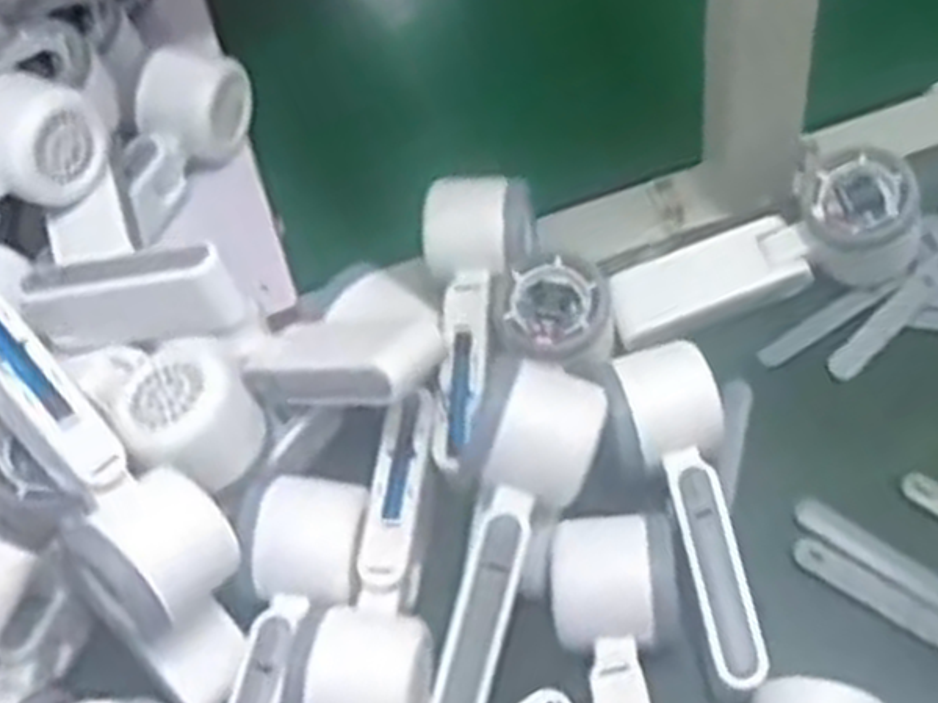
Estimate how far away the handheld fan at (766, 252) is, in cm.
65.9
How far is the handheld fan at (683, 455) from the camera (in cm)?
57.6
